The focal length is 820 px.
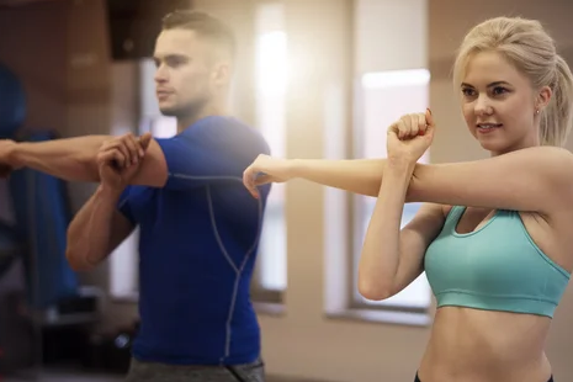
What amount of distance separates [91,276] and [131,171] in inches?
176

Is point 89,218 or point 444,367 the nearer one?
point 444,367

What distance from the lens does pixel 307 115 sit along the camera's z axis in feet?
16.0

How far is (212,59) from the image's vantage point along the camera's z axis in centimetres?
219

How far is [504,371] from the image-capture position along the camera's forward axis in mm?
1394

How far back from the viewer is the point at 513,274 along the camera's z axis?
134 centimetres

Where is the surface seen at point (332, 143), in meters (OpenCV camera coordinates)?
(0.26, -0.27, 4.72)

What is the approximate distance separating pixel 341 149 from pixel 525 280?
339 cm

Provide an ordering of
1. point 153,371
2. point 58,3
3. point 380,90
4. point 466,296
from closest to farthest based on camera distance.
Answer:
point 466,296
point 153,371
point 380,90
point 58,3

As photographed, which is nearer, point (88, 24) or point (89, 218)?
point (89, 218)

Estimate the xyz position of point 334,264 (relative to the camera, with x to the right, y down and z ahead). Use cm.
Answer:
(29, 44, 493)

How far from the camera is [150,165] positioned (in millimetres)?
1895

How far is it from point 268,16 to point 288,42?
0.21 meters

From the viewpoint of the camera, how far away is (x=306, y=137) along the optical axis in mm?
4841

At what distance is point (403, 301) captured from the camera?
4.51 meters

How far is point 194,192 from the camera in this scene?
1.98 metres

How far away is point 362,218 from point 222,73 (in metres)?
2.81

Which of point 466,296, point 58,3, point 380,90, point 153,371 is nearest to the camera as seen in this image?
point 466,296

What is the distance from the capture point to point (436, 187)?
1.40m

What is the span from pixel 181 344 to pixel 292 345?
10.2 ft

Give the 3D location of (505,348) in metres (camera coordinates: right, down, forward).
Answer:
(0.37, 0.26, 1.37)

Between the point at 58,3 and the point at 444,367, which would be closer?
the point at 444,367

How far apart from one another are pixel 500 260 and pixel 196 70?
1.09 m
